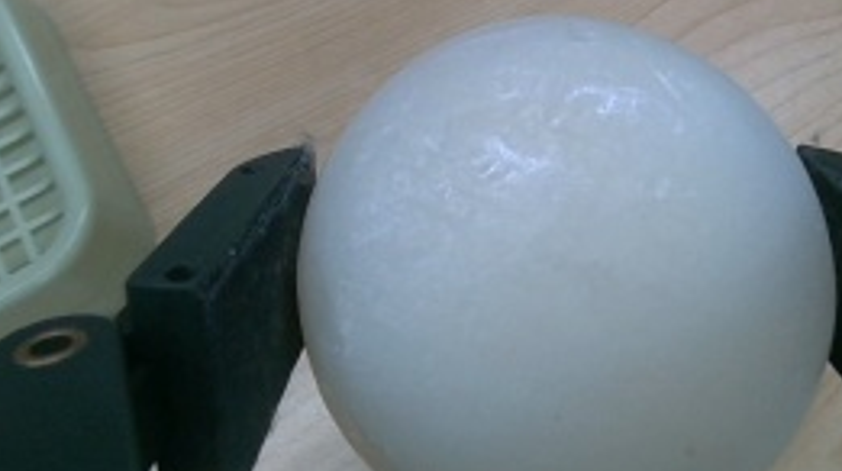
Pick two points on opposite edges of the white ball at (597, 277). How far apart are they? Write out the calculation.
True span ≈ 6.2 cm
Endpoints: (301, 277), (830, 277)
Span in pixels = 830 - 301 = 529 px
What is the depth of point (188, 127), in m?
0.220
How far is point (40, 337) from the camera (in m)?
0.065
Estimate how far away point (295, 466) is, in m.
0.181
